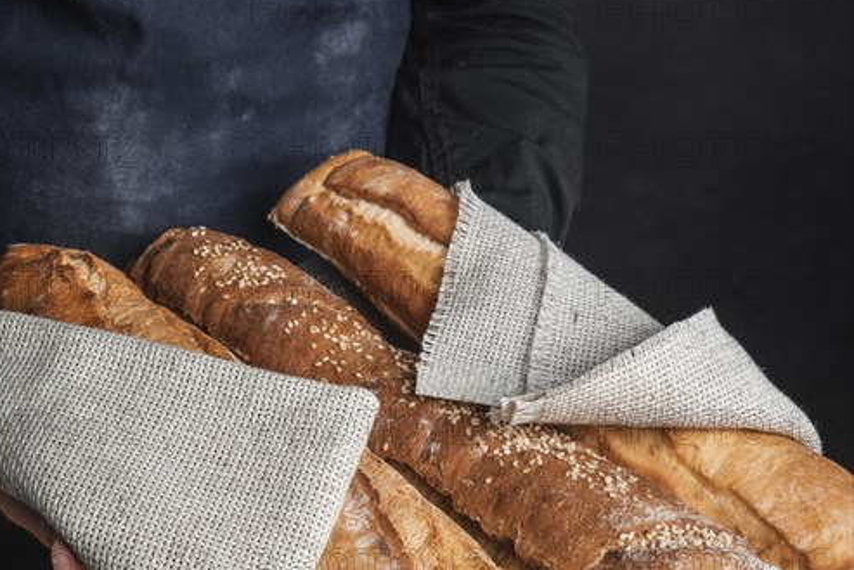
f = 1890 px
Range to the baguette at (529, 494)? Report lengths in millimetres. about 1063 millimeters
